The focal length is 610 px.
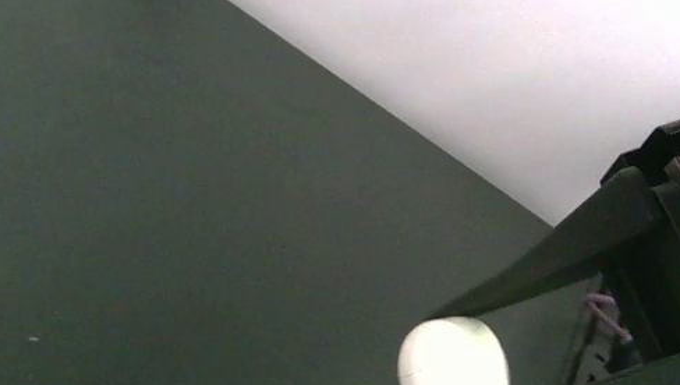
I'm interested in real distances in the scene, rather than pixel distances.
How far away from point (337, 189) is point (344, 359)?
0.20m

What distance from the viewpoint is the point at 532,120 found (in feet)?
2.41

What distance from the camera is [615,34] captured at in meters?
0.65

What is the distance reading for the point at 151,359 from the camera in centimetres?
41.3

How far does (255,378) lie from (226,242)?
126 millimetres

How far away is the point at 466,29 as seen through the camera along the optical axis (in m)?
0.73

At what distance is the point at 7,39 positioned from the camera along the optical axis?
1.946 ft

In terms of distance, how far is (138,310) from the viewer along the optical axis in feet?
1.43

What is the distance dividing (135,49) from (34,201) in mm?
242

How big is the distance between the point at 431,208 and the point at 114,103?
329 millimetres

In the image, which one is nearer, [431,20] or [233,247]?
[233,247]

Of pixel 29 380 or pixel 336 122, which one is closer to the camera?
pixel 29 380

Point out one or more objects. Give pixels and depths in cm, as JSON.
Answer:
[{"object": "case", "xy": [453, 378], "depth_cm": 19.3}]

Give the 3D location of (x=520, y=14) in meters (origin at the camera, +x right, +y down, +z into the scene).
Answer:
(0.209, -0.205, 0.688)

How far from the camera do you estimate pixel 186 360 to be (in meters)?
0.42

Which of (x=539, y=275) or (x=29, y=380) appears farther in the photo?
(x=29, y=380)

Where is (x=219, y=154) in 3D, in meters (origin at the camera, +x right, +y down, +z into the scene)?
(-0.113, -0.036, 0.586)

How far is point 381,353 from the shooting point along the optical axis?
484 millimetres
